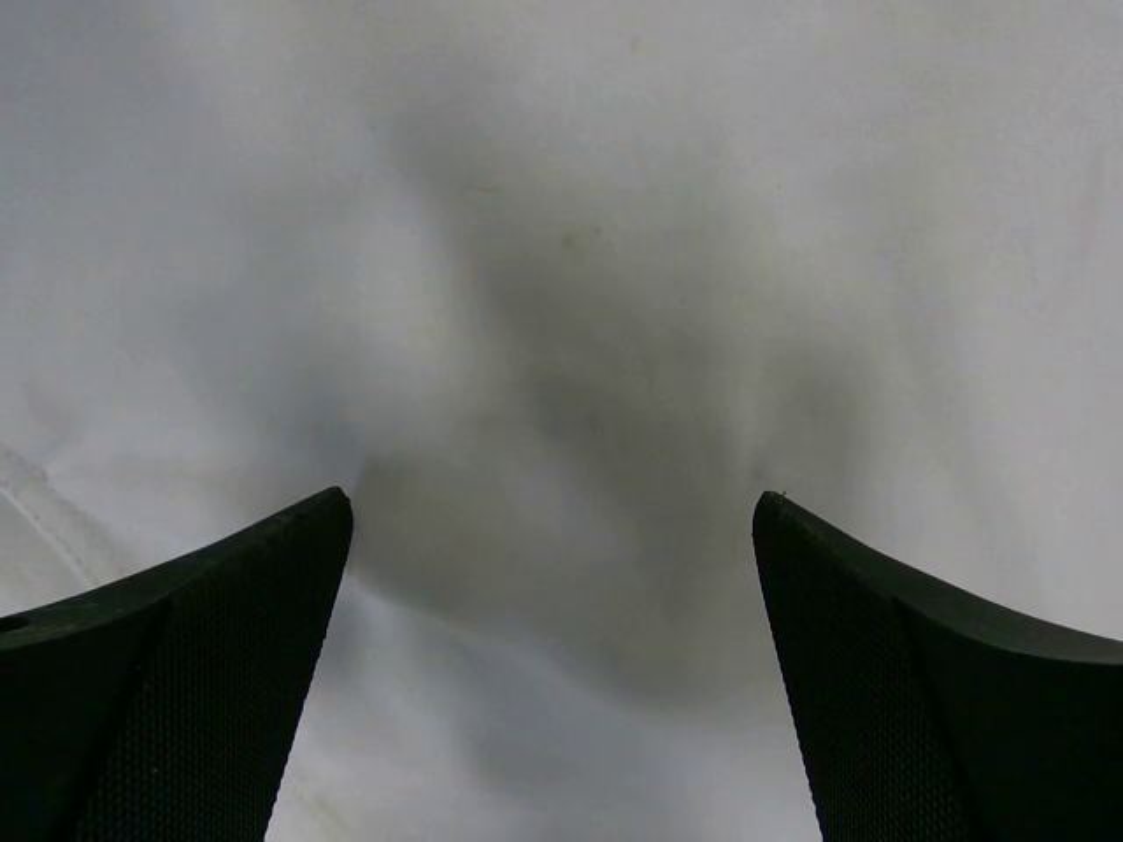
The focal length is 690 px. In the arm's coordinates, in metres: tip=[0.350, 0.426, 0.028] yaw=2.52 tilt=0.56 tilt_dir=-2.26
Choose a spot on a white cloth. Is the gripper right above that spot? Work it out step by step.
White cloth: at (551, 276)
Going straight down, the gripper lands at: (550, 489)
Gap right in the image ≈ 0.001 m
Gap up in the image ≈ 0.048 m
Image right, in the arm's axes = (cos(yaw), sin(yaw)) = (cos(2.52), sin(2.52)) = (-0.813, 0.582)
Image up, in the arm's axes = (-sin(yaw), cos(yaw)) = (-0.582, -0.813)
Move = gap right × image right + gap up × image up = 0.001 × (-0.813, 0.582) + 0.048 × (-0.582, -0.813) = (-0.029, -0.038) m
New position = tip + move = (0.350, 0.426) + (-0.029, -0.038) = (0.321, 0.388) m
Length of the move = √((-0.029)² + (-0.038)²) = 0.048 m
Lined up (within 0.02 m)? 0.048 ≥ 0.02, so no
